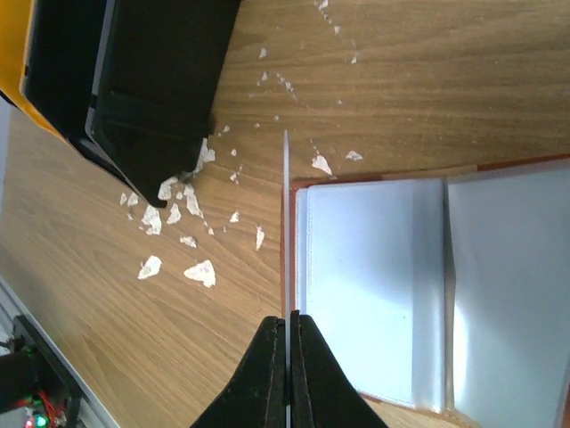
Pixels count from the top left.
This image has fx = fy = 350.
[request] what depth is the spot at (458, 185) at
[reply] About 5.3 in from the camera.
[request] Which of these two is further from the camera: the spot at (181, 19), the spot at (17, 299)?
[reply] The spot at (17, 299) is more distant.
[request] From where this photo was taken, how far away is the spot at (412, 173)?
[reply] It's roughly 6.1 in from the lens.
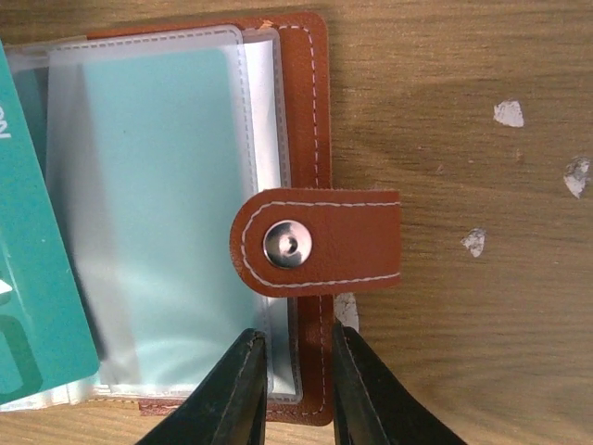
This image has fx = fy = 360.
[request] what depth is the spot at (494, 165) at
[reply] About 3.4 in from the camera.
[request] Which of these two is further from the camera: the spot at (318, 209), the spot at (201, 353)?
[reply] The spot at (201, 353) is more distant.
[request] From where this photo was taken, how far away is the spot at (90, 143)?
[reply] It's roughly 3.4 in from the lens.
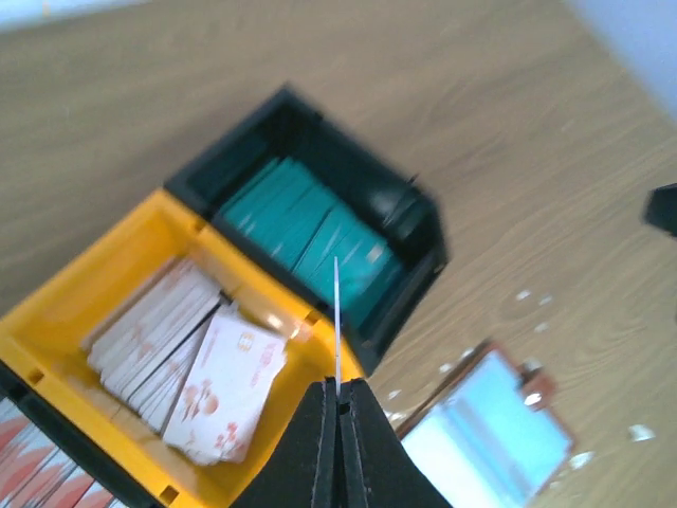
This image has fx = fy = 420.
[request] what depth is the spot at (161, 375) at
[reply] About 10.6 in from the camera.
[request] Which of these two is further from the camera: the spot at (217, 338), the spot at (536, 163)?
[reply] The spot at (536, 163) is more distant.
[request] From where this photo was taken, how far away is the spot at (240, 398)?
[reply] It's roughly 10.9 in from the lens.
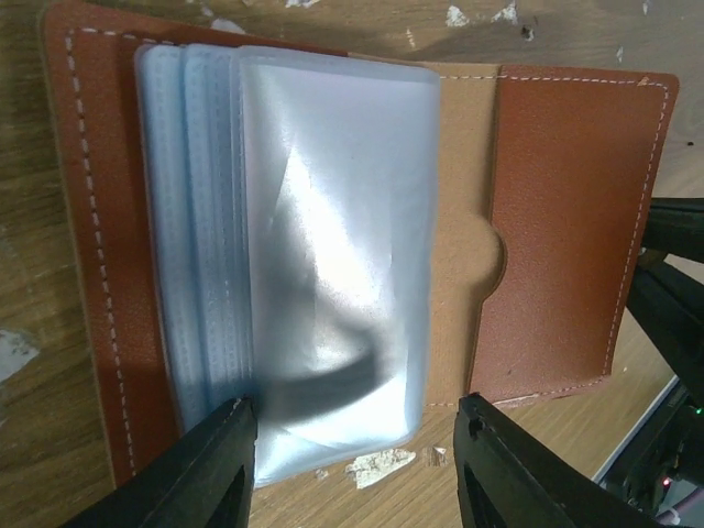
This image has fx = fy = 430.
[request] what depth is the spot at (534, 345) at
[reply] About 5.4 in from the camera.
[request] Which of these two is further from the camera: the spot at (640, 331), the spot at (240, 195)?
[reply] The spot at (640, 331) is more distant.
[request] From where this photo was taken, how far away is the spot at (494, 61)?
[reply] It's roughly 5.2 in from the lens.
